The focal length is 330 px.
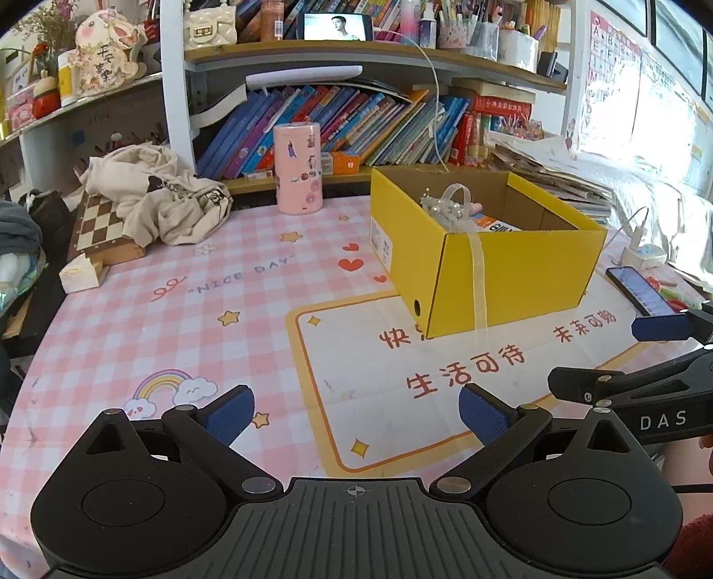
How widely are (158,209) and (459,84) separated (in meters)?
0.802

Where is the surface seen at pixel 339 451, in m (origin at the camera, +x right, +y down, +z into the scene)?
(-0.015, 0.111, 0.242)

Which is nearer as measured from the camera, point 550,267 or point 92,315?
point 550,267

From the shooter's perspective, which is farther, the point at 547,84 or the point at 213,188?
the point at 547,84

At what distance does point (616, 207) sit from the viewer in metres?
0.978

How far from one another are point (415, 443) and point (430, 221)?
0.192 m

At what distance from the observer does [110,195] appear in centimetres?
41.0

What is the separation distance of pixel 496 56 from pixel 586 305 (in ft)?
1.928

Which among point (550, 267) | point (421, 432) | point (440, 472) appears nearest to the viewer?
point (440, 472)

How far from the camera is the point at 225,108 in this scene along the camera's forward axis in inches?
20.69

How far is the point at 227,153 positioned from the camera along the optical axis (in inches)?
24.42

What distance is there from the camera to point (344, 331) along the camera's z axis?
1.147 ft

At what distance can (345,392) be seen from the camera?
288 mm

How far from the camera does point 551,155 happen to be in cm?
71.6

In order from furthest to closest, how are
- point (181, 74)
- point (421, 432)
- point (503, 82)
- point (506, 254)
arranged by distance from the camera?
1. point (503, 82)
2. point (181, 74)
3. point (506, 254)
4. point (421, 432)

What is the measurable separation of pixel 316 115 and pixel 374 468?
2.227ft

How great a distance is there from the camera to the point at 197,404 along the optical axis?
0.268 metres

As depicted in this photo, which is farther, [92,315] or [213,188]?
[213,188]

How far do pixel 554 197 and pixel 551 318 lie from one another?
0.173m

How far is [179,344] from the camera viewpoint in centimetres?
32.4

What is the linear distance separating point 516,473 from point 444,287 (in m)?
0.254

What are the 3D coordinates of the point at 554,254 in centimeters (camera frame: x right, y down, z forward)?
(21.1, -5.8, 31.4)

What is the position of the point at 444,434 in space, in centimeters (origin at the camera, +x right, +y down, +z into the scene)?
(7.1, 10.4, 25.4)
